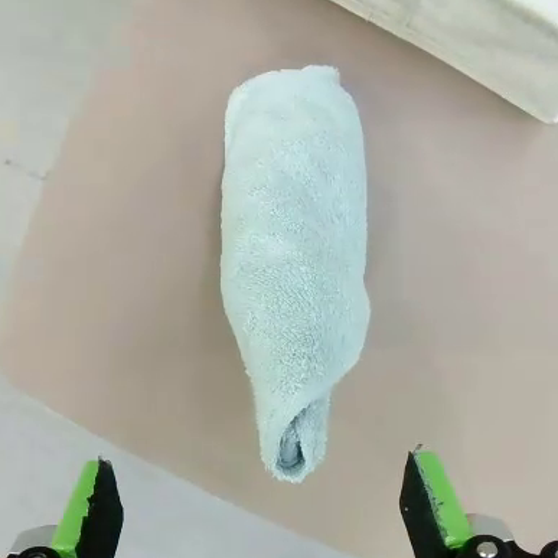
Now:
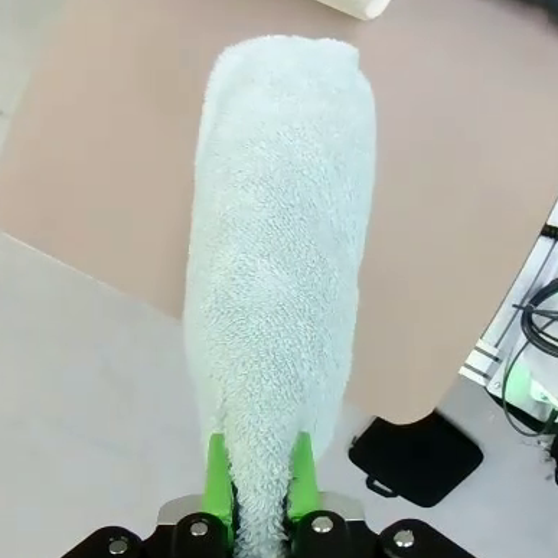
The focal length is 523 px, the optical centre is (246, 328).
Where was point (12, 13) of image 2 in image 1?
[21, 46]
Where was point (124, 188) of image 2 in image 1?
[199, 346]
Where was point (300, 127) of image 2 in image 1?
moved
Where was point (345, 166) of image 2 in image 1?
moved
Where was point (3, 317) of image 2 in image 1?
[11, 391]
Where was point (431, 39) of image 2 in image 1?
out of view
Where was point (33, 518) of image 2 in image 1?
out of view
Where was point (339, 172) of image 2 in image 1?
moved
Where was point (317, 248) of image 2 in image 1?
moved
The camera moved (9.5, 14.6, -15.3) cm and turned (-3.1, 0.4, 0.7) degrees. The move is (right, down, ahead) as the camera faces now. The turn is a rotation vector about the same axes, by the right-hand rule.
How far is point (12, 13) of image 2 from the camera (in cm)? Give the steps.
Match in image 1: (21, 46)
Lens distortion: too large to triangulate
Depth: about 126.5 cm
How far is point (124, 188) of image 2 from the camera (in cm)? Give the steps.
Match in image 1: (199, 346)
Lens distortion: too large to triangulate
Depth: about 54.7 cm
